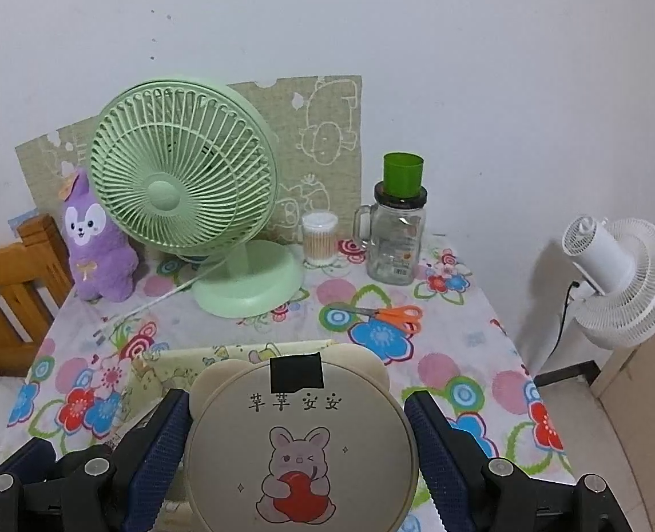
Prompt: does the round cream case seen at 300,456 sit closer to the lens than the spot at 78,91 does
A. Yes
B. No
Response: A

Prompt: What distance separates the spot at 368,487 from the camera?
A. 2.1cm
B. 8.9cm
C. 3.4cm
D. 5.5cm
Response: B

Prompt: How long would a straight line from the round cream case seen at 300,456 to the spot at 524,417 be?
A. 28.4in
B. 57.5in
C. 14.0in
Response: C

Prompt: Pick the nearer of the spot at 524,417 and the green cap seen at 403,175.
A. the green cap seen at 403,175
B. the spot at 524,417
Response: B

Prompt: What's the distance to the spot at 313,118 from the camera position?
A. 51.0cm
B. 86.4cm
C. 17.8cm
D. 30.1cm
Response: A

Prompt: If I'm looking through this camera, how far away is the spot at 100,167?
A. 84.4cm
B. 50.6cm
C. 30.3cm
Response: C

